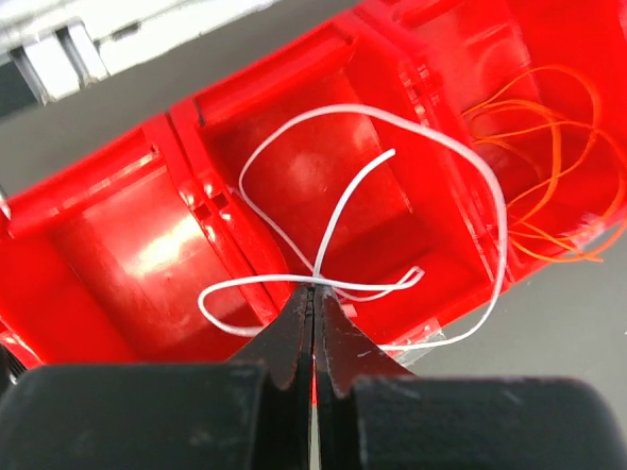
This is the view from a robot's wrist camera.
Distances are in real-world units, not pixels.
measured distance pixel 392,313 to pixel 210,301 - 12.5 cm
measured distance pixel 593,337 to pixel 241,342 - 29.5 cm
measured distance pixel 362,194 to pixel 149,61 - 16.1 cm
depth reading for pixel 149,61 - 25.6 cm
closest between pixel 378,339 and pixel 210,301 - pixel 378,339
